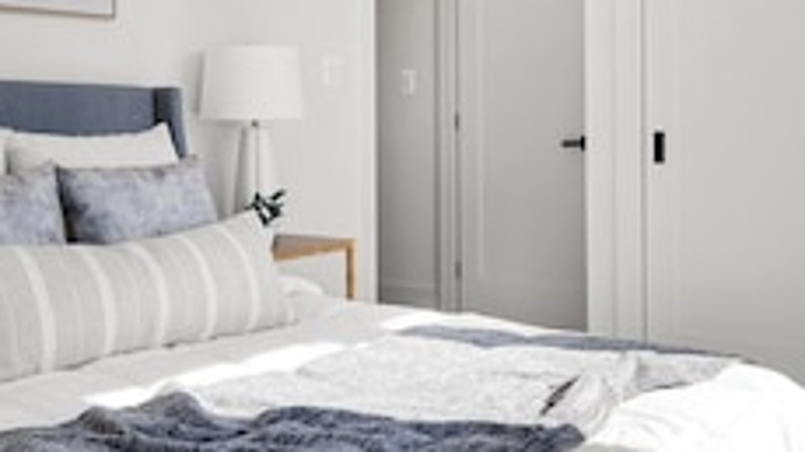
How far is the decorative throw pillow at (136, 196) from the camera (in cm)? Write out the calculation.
Endpoints: (62, 208), (212, 196)
Real span ≈ 36.4 cm
Span in the image = √((212 − 62)² + (208 − 196)²) = 150 px
Focal length ≈ 1020 px
Distance from the camera = focal length × real span ÷ span in the image = 1020 × 36.4 ÷ 150 = 247.5 cm
